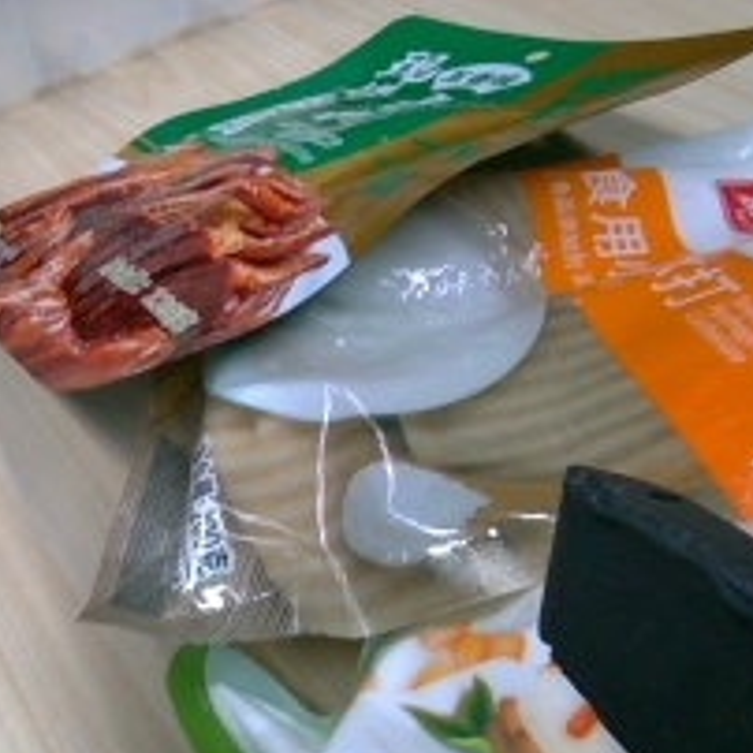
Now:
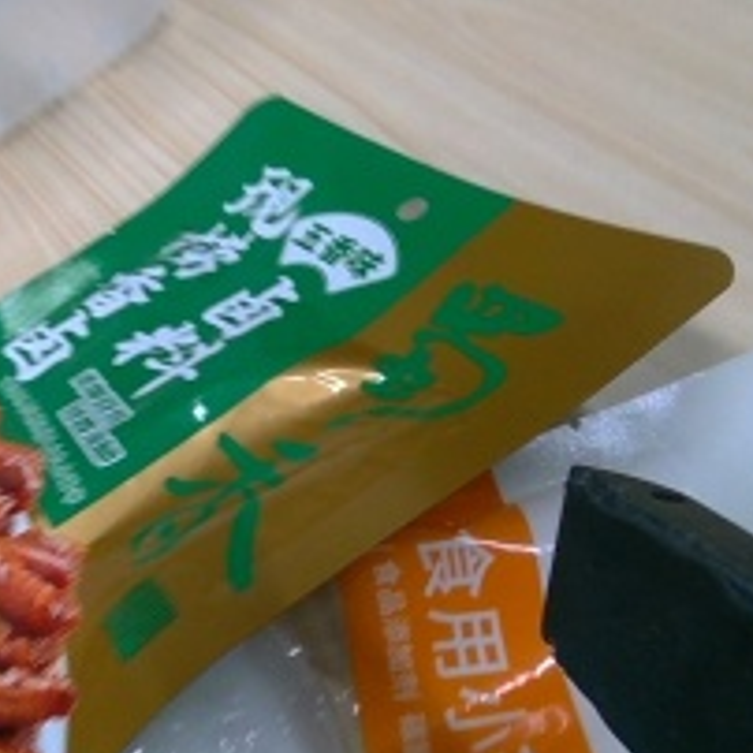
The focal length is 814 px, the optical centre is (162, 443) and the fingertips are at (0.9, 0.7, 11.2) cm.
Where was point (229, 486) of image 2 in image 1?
[425, 157]
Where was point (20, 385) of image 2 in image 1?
[229, 136]
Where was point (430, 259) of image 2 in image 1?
[557, 71]
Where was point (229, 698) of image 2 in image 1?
[444, 255]
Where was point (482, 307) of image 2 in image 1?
[609, 79]
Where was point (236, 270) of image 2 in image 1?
[394, 96]
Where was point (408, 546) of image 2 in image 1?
[575, 172]
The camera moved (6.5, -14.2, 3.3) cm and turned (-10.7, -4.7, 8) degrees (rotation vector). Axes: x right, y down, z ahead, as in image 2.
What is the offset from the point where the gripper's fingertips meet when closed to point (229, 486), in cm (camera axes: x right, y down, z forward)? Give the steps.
Match in image 1: (425, 157)
Lens distortion: small
Corrected for the turn = (425, 157) rotated by (10.7, 4.7, -8) degrees = (471, -85)
Disparity in y = -85 - 486 = -571 px
Pixels from centre = -85 - 443 = -528 px
Depth = (focal length * move down - pixels from centre * move ahead) / disparity = (814 * (-14.2) - (-528) * 3.3) / (-571) = (-11558.8 - (-1742.4)) / (-571) = -9816.4 / (-571) = 17.2 cm
Right of the camera = (x - centre x) * depth / focal length = (229 - 162) * 17.2 / 814 = 1.4 cm
Down from the camera = (y - centre y) * depth / focal length = (486 - 443) * 17.2 / 814 = 0.9 cm
From the fingertips = (right, down, depth) - fingertips = (1.4, 0.9, 17.2) - (0.9, 0.7, 11.2) = (0.5, 0.2, 6.0) cm
Would the fingertips close on that exact spot? no
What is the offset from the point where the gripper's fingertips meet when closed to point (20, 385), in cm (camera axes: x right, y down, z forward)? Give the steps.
Match in image 1: (229, 136)
Lens distortion: small
Corrected for the turn = (229, 136) rotated by (10.7, 4.7, -8) degrees = (247, -69)
Disparity in y = -69 - 385 = -454 px
Pixels from centre = -69 - 443 = -512 px
Depth = (focal length * move down - pixels from centre * move ahead) / disparity = (814 * (-14.2) - (-512) * 3.3) / (-454) = (-11558.8 - (-1689.6)) / (-454) = -9869.2 / (-454) = 21.7 cm
Right of the camera = (x - centre x) * depth / focal length = (20 - 162) * 21.7 / 814 = -3.8 cm
Down from the camera = (y - centre y) * depth / focal length = (385 - 443) * 21.7 / 814 = -1.5 cm
From the fingertips = (right, down, depth) - fingertips = (-3.8, -1.5, 21.7) - (0.9, 0.7, 11.2) = (-4.7, -2.2, 10.5) cm
Would the fingertips close on that exact spot? no
